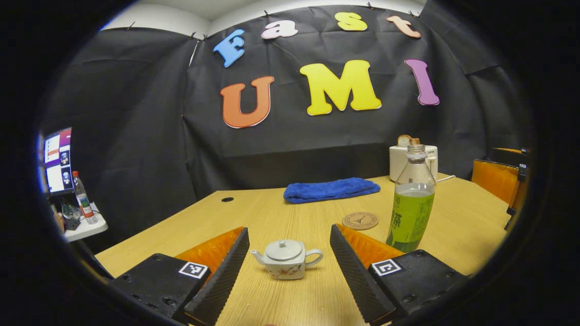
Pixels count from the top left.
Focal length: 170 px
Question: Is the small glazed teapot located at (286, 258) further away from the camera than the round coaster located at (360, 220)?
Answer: no

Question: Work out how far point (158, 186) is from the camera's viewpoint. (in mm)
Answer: 625 mm

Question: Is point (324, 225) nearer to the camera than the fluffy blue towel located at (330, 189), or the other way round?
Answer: point (324, 225)

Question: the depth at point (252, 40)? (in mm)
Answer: 708 mm

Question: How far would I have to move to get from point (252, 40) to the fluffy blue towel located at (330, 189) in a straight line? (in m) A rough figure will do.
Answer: 1.02 m

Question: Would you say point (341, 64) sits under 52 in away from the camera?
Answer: yes

